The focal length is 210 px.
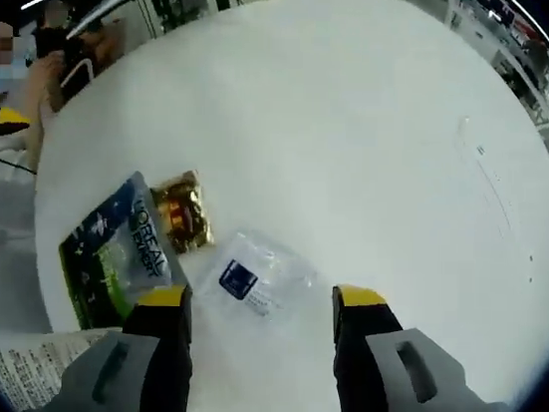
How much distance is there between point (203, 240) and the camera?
0.15 metres

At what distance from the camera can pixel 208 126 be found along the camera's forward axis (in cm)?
18.0

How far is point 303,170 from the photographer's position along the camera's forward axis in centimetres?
16.3

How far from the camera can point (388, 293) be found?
0.13m

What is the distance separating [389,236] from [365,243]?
22 millimetres

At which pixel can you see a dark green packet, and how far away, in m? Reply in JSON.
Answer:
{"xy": [119, 249], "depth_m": 0.143}

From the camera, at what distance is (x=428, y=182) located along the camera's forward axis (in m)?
0.16

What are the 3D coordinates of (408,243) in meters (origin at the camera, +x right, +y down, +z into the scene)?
(0.107, 0.031, 0.142)

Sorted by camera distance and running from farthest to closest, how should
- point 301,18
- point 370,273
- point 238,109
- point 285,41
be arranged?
point 301,18, point 285,41, point 238,109, point 370,273

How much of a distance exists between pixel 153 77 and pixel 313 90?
21.3cm

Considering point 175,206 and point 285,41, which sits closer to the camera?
point 175,206

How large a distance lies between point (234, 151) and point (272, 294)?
117mm

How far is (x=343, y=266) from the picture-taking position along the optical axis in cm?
14.1

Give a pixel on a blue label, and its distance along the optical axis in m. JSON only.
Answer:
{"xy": [236, 279], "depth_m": 0.140}

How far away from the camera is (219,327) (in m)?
0.13

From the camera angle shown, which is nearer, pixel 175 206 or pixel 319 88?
pixel 175 206

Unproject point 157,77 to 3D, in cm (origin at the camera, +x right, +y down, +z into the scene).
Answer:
(-15.5, -17.1, 21.2)

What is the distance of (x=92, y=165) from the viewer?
0.578ft

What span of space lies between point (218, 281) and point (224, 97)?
0.568 ft

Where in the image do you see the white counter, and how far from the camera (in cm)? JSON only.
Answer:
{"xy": [366, 134], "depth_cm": 17.3}
